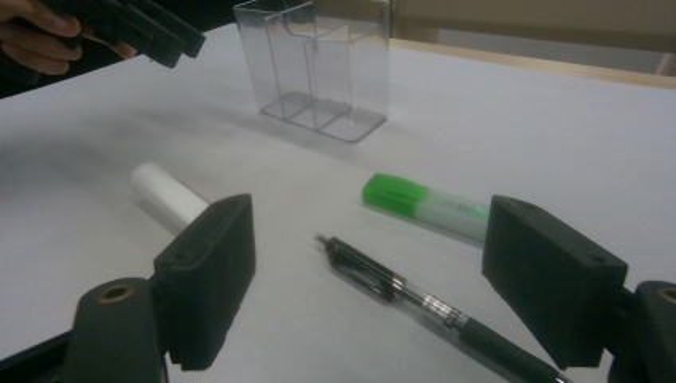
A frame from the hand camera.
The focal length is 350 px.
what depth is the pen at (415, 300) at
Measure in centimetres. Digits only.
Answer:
17.2
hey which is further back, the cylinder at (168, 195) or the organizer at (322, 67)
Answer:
organizer
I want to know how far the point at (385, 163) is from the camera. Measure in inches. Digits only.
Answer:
10.9
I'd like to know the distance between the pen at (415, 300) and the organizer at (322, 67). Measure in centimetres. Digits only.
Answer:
19.1
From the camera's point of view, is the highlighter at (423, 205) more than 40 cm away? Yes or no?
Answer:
No.
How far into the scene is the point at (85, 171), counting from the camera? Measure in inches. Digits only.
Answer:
11.9
